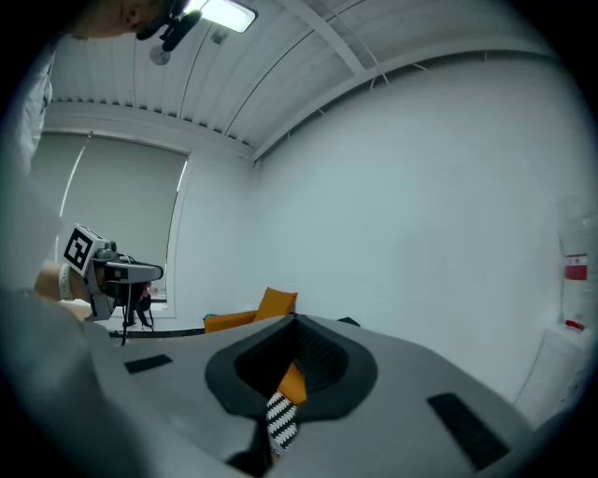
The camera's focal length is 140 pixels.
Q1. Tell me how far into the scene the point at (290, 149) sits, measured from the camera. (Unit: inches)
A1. Roughly 61.8 inches

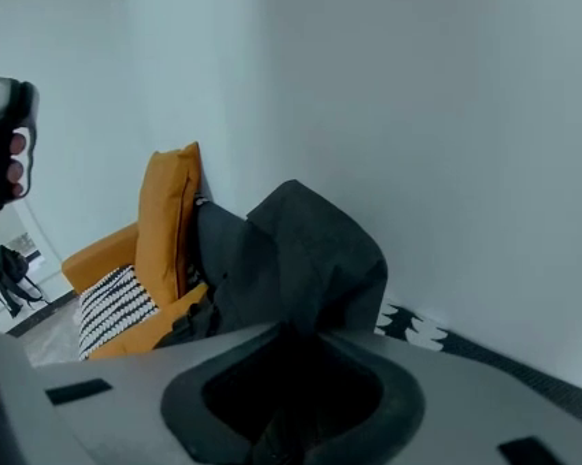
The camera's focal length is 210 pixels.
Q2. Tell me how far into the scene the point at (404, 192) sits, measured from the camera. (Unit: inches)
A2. Roughly 6.7 inches

